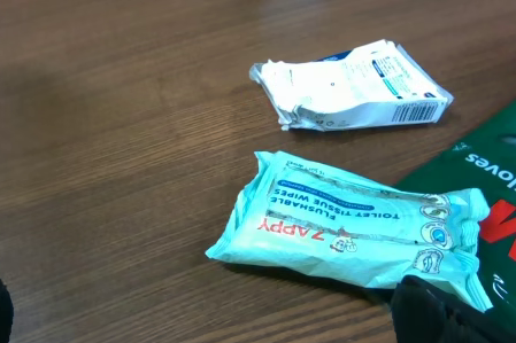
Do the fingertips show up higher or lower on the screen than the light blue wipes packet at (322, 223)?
lower
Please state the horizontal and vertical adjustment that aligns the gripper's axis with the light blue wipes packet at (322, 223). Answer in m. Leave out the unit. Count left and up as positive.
[-0.058, -0.032]
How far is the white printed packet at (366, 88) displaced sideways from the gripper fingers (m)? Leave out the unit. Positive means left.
-0.114
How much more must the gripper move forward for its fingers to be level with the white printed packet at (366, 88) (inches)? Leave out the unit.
7.5
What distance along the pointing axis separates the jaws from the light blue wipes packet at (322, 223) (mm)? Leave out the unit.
80
